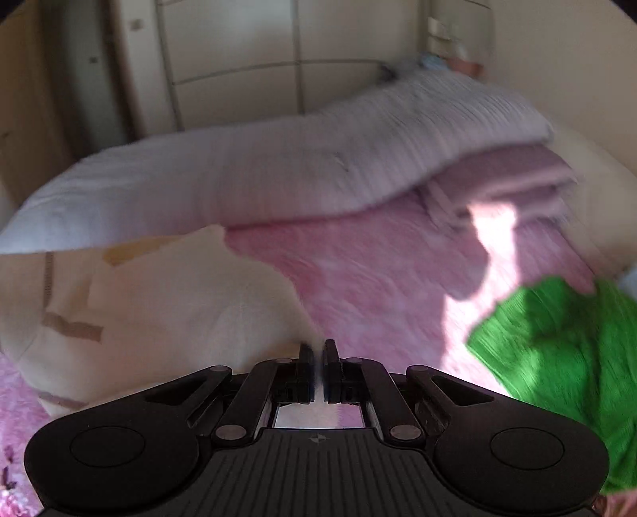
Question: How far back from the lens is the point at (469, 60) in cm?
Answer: 111.4

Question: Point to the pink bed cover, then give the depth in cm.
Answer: (378, 274), 58.9 cm

